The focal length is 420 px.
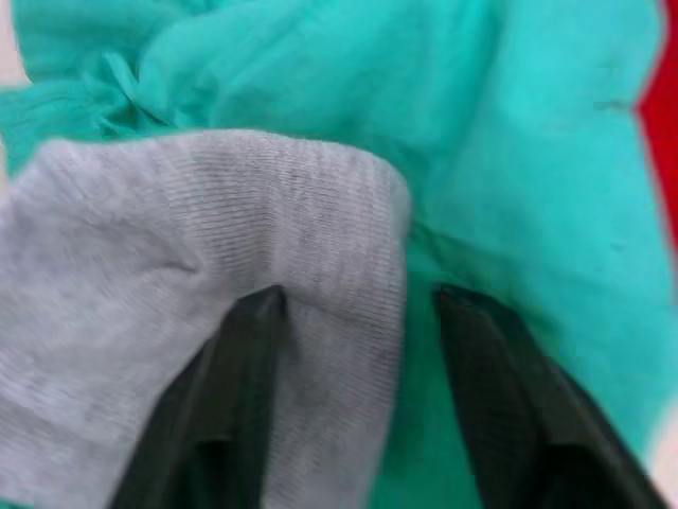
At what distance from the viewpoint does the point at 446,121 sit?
0.301ft

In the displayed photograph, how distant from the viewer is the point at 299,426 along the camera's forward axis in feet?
0.300

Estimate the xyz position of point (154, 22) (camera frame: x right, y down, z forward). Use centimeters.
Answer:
(-4.6, -5.6, 10.2)

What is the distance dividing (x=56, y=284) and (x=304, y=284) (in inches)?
2.15

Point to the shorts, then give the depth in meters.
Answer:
(509, 127), 0.082 meters

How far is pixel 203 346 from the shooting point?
0.076 m

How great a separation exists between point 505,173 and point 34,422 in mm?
111

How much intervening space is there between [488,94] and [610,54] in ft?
0.075

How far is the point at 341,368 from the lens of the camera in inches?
3.61

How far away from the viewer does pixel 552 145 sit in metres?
0.078

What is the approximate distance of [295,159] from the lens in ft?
0.287

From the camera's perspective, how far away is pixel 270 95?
3.75 inches

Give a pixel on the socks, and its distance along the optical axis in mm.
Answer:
[202,244], 88 mm

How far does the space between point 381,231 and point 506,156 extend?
0.029 metres

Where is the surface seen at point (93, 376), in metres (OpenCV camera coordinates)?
(-0.053, 0.028, 0.090)

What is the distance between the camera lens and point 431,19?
0.286 ft
